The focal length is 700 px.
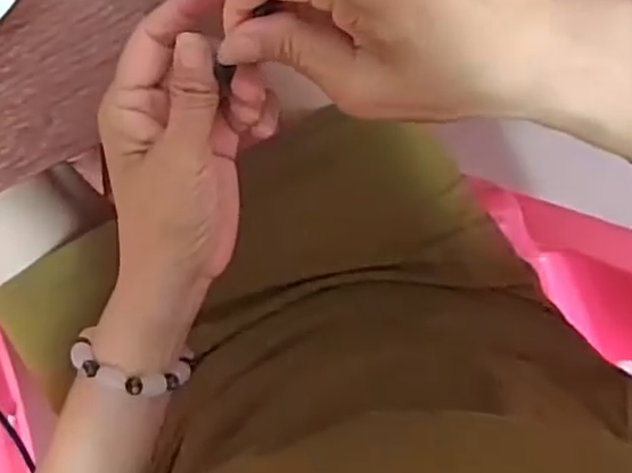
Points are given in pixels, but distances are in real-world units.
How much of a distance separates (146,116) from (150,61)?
24 mm

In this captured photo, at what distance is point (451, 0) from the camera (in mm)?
232

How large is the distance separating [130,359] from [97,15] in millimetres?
184

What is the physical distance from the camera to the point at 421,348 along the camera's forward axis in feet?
1.441

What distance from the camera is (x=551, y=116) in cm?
26.3

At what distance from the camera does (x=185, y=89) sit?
0.959ft

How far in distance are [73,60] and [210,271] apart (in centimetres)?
14.2

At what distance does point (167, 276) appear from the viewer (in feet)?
1.006

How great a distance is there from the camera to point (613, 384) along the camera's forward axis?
476 millimetres

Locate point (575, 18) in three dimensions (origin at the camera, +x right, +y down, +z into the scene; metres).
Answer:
(0.084, -0.074, 0.253)

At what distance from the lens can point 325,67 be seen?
10.21 inches

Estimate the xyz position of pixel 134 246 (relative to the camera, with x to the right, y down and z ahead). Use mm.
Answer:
(-79, 5, 302)

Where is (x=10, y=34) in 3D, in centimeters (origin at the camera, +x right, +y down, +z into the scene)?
(-16.4, -10.8, 34.8)

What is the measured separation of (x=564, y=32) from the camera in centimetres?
25.3

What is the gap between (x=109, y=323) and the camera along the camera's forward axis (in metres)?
0.318
